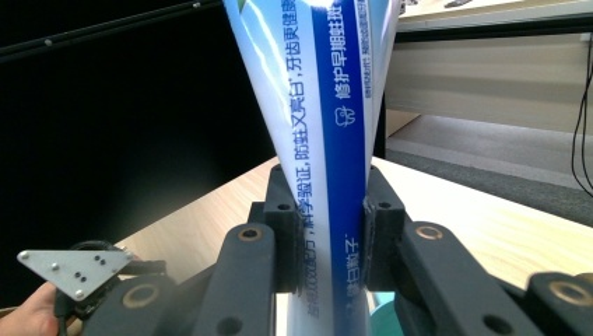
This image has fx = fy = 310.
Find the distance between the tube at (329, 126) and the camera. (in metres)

It's roughly 0.077 metres from the lens.

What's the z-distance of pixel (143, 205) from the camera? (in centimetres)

Depth: 123.1 centimetres.

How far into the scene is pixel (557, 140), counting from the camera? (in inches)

Estimated at 63.6 inches.

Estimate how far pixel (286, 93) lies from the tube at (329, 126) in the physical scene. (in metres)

Around 0.014 metres, point to point.

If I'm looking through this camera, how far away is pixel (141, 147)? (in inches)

It's roughly 45.8 inches from the lens.

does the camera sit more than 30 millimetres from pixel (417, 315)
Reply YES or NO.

YES

